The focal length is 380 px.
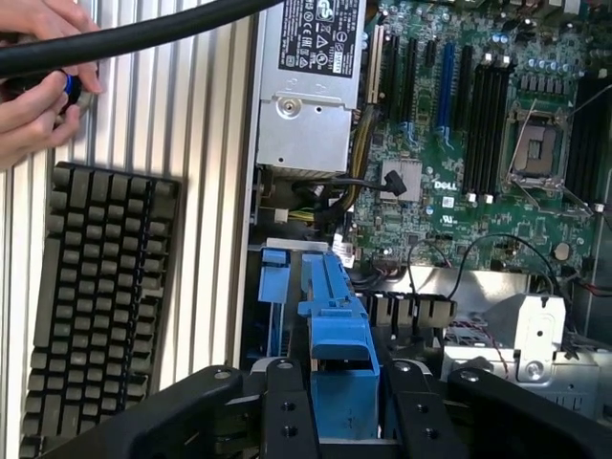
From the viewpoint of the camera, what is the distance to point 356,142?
328 mm

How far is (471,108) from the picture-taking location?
418 mm

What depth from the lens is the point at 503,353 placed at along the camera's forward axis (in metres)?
0.362

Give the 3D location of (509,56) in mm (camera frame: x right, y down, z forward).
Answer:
(221, -192, 405)

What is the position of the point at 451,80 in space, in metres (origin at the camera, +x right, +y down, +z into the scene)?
(0.160, -0.168, 0.410)

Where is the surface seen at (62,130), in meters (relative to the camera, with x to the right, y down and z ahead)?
(-0.243, -0.103, 0.372)

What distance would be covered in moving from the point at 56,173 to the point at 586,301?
1.996 ft

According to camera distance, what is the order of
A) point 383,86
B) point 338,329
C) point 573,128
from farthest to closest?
1. point 573,128
2. point 383,86
3. point 338,329

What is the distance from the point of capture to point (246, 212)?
254 millimetres

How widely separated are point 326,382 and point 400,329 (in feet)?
0.836

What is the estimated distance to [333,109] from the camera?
0.847 ft

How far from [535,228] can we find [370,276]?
8.17 inches

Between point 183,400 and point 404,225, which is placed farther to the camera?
point 404,225

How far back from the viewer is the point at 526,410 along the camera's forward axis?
89 mm

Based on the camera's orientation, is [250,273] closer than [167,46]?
Yes

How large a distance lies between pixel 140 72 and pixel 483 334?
46.2 cm

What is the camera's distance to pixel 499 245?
1.430 ft

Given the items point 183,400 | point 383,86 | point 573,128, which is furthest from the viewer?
point 573,128

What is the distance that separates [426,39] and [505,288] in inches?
11.99

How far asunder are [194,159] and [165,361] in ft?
0.763

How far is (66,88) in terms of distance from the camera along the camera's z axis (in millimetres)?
372

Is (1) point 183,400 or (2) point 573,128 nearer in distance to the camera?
(1) point 183,400

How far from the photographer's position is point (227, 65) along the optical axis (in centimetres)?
41.0
